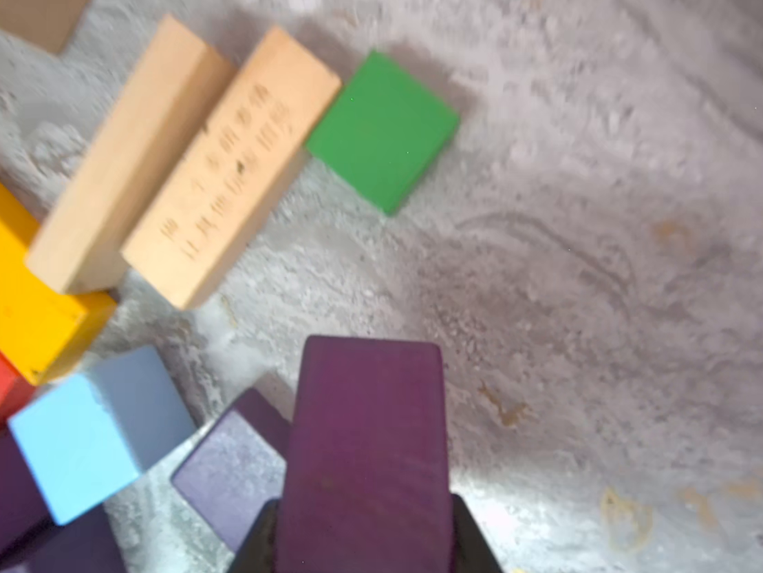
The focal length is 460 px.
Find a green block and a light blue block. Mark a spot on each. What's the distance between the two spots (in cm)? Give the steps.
Green block: pixel (380, 136), depth ≈ 12.1 cm
Light blue block: pixel (95, 432), depth ≈ 12.0 cm
Difference across the image ≈ 10.3 cm
Depth difference = 12.1 − 12.0 = 0.1 cm
Distance = √(difference across the image² + depth difference²) = √(10.3² + 0.1²) = 10.3 cm
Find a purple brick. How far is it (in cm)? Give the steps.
Pixel: (366, 498)
Edges: (287, 458), (448, 469)
Size in pixels = √((448 − 287)² + (469 − 458)²) = 161 px
Physical size ≈ 2.9 cm
Distance = focal length × physical size ÷ size in pixels = 460 × 2.9 ÷ 161 = 8.3 cm
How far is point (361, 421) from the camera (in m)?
0.087
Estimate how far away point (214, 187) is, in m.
0.129
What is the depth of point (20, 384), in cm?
14.6
